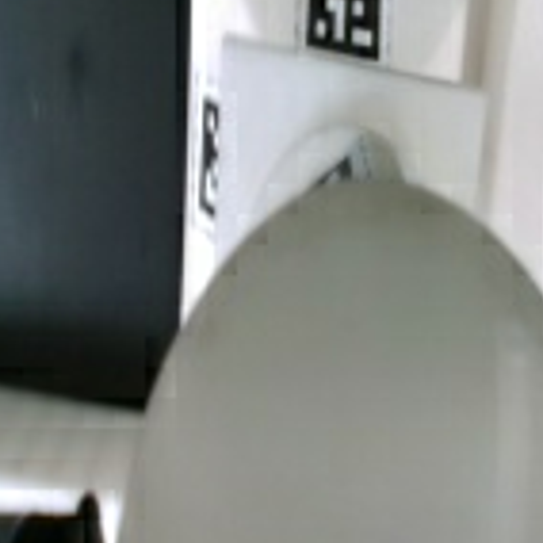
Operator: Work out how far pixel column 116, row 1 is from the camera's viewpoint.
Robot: ~18.4 cm
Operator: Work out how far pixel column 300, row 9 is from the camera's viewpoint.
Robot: ~16.3 cm
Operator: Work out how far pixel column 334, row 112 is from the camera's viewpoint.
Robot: ~12.3 cm
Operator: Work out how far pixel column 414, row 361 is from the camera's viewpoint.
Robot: ~6.6 cm
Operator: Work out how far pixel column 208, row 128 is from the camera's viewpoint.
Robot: ~17.5 cm
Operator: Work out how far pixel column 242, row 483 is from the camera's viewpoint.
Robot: ~6.9 cm
